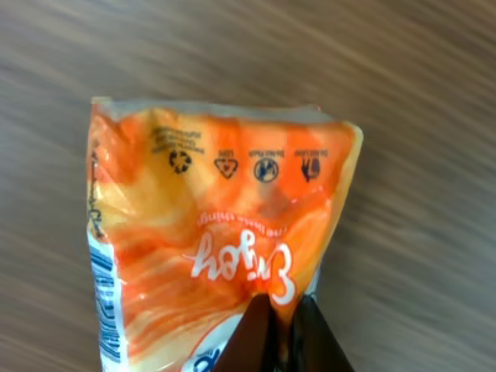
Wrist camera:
left shift needed to align gripper with the packet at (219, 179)?
A) Yes
B) No
A
